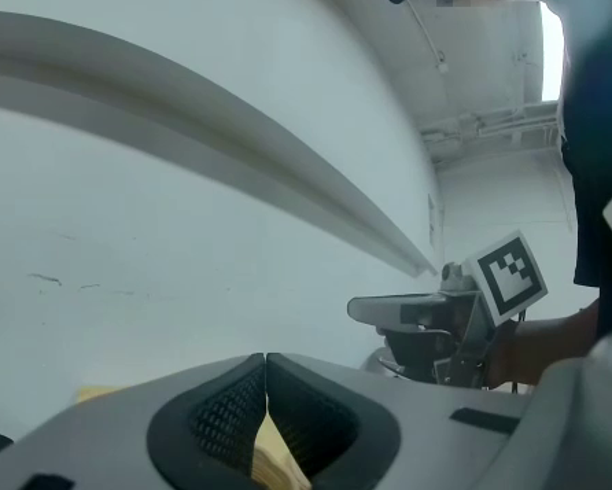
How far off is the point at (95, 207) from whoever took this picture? It's 30.7 cm away.
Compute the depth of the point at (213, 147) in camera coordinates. 54.3 cm, roughly.
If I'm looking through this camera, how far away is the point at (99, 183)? About 31.3 cm from the camera.
